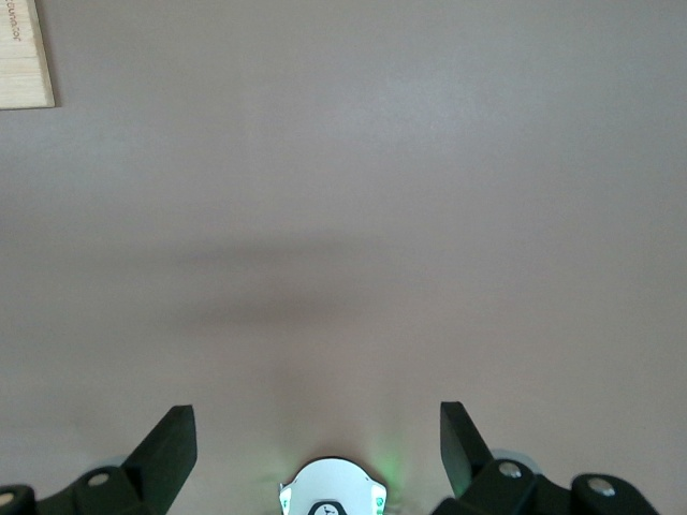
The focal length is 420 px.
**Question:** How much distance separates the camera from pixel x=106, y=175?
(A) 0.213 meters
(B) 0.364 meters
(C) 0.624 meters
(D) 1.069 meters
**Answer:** C

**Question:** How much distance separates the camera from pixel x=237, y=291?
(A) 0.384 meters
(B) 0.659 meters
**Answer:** B

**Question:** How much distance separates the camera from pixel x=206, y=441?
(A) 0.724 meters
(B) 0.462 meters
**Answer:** A

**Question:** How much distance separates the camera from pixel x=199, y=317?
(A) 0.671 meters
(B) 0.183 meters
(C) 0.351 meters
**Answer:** A

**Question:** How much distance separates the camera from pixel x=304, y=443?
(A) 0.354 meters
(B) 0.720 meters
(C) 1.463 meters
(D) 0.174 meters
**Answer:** B

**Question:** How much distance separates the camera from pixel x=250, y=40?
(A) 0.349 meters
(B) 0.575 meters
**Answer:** B

